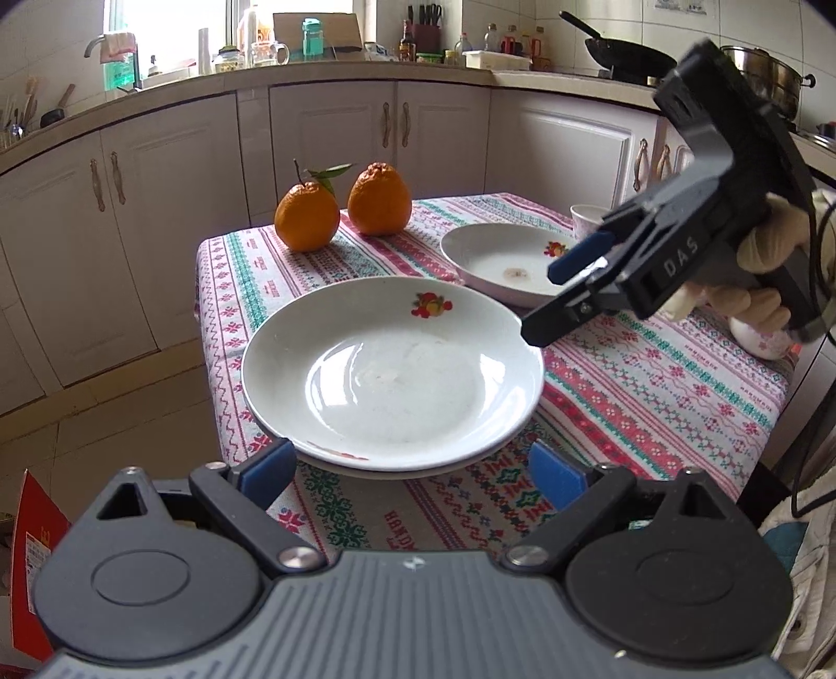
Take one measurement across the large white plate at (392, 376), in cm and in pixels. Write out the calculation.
True size ≈ 16.6 cm
Edges: (240, 375), (543, 375)
Size in pixels = 543 - 240 = 303 px
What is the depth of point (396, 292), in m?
0.29
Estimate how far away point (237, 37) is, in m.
0.99
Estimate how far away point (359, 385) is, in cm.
24.1
